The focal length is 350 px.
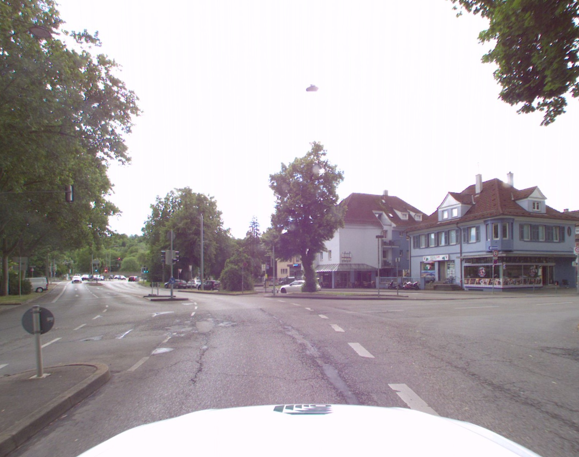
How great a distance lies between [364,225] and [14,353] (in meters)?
44.9

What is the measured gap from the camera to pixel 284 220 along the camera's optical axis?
1247 inches

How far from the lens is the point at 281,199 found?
2932 cm

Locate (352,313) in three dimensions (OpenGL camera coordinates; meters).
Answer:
(2.52, -3.39, -13.77)

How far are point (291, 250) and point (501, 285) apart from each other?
20184 mm

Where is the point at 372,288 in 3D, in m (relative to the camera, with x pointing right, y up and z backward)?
(10.11, -7.30, -42.16)

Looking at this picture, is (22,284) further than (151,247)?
No

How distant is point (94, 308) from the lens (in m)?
19.3

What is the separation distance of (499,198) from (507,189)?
2884 millimetres

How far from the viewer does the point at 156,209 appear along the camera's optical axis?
255 feet

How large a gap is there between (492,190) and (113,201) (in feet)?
152

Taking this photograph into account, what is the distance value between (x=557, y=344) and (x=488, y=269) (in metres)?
34.9

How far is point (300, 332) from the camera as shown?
30.0 ft

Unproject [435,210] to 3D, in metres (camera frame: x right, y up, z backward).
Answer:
(18.42, 2.09, -44.57)

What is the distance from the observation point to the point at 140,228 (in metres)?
80.5

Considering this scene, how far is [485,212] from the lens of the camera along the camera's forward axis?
35402mm

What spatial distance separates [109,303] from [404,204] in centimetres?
4652

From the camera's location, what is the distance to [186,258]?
217ft

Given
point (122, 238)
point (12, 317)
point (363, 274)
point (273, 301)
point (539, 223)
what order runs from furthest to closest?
1. point (363, 274)
2. point (122, 238)
3. point (539, 223)
4. point (273, 301)
5. point (12, 317)

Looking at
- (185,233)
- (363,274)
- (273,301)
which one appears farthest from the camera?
(185,233)

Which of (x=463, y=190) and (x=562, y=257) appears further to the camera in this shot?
(x=463, y=190)

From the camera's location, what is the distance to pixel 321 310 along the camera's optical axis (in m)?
15.3

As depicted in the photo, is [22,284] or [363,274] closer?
[22,284]
